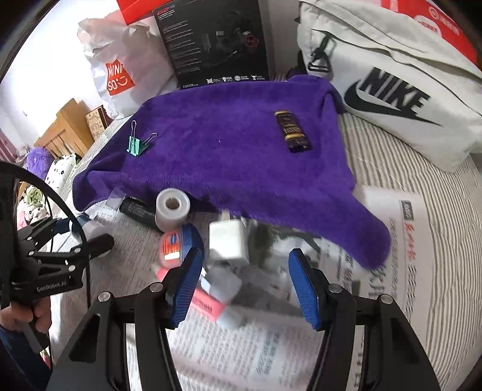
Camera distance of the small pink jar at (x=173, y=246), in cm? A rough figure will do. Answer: 14
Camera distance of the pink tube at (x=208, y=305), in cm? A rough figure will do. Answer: 11
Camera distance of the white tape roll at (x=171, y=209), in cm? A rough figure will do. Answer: 15
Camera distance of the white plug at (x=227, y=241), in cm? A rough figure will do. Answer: 13
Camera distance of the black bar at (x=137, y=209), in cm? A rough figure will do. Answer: 17
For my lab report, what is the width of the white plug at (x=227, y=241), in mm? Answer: 28
